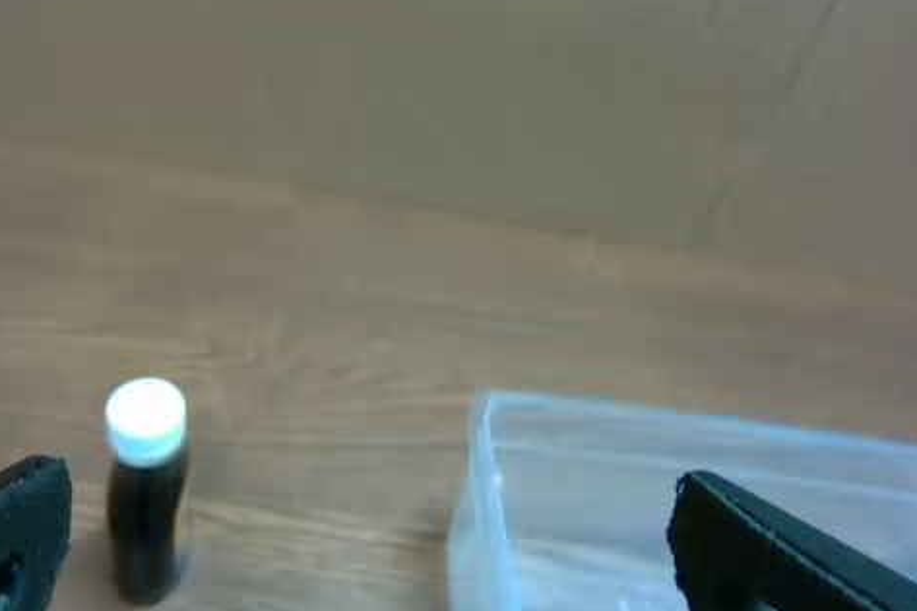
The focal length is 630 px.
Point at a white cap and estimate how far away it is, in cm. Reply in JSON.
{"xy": [144, 412], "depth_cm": 24.3}
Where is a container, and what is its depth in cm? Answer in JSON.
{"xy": [557, 547], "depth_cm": 35.1}
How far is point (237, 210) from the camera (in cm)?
58.2
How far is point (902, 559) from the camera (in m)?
0.361
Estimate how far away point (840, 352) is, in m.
0.558
